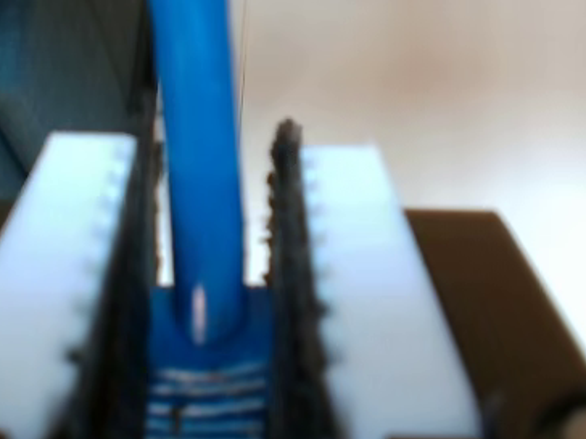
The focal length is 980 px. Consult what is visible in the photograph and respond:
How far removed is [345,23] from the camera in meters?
2.210

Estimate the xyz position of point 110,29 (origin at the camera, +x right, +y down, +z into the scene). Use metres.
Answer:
(-0.312, -0.325, 1.650)

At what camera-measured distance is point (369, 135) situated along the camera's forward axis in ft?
6.808

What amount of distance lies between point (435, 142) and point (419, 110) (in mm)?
86

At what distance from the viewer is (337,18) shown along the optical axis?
221.3 cm

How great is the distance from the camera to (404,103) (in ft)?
6.961

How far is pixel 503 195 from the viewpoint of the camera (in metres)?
2.024

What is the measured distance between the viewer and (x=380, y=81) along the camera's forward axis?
214.5cm

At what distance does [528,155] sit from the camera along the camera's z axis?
2072mm

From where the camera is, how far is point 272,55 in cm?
215.4

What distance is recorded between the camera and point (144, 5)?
75.56 inches

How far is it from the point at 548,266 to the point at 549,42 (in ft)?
1.782

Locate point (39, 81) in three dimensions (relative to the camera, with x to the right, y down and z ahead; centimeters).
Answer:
(-33.6, -18.3, 127.9)

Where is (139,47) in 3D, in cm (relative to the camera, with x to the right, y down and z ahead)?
(-29.7, -33.4, 187.3)

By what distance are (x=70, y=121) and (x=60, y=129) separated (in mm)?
46
